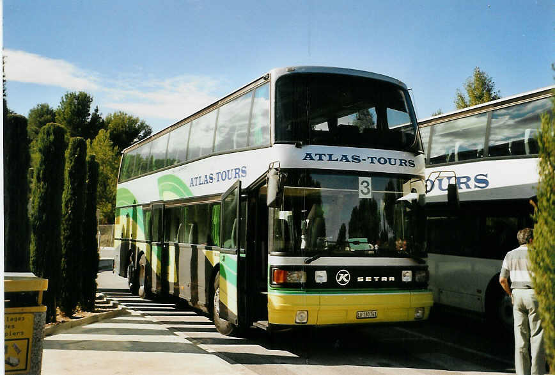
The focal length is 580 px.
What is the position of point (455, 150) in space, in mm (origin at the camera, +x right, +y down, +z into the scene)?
(3726, -769, 12227)

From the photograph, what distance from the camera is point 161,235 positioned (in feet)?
45.8

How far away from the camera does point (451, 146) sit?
12414 millimetres

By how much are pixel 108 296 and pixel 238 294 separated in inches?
345

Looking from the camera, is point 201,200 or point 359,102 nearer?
point 359,102

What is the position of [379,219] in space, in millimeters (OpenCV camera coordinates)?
(1482, 460, 8492)

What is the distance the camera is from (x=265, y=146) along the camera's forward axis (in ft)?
28.9

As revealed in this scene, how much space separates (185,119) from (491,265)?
7168mm

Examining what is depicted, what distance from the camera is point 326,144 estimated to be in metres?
8.52

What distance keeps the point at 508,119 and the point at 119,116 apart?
19925mm

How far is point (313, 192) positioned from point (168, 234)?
6.05 meters

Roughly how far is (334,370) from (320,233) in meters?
1.83

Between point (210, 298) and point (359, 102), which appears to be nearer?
point (359, 102)

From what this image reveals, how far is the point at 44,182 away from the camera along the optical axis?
9969 millimetres

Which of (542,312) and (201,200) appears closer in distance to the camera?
(542,312)

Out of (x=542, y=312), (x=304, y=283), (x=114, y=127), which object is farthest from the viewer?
(x=114, y=127)

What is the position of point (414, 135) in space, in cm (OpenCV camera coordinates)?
(218, -83, 928)

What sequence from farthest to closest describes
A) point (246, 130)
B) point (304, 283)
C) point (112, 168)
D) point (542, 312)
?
1. point (112, 168)
2. point (246, 130)
3. point (304, 283)
4. point (542, 312)

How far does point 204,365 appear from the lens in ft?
24.3

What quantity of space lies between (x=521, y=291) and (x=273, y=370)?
3237 millimetres

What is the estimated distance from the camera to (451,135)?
1244 cm

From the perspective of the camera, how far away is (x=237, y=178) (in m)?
9.77

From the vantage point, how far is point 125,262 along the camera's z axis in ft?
58.6
